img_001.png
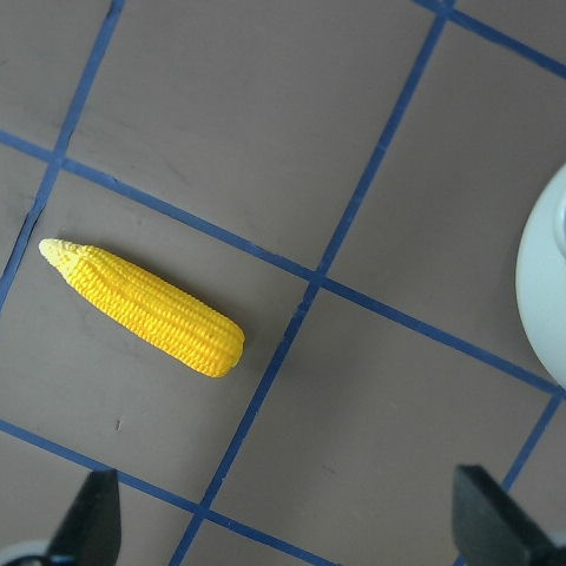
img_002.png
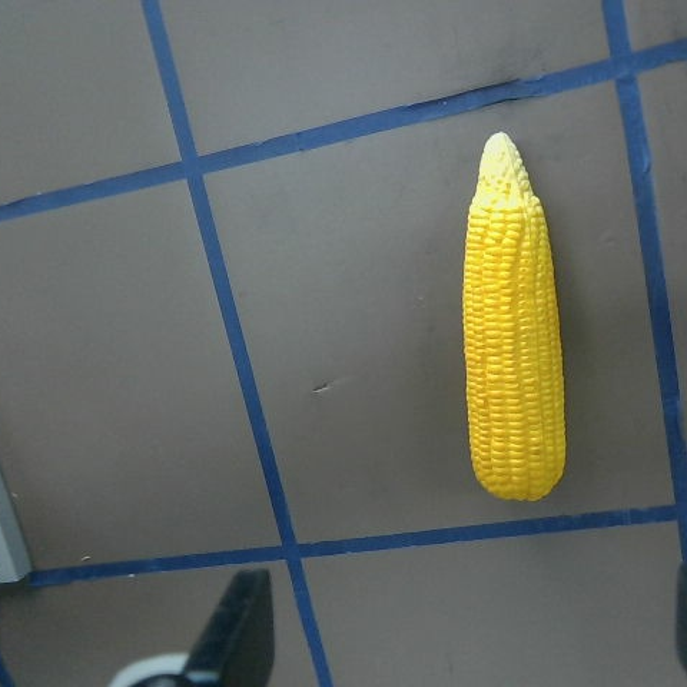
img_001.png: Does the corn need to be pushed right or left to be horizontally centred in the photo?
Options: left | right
right
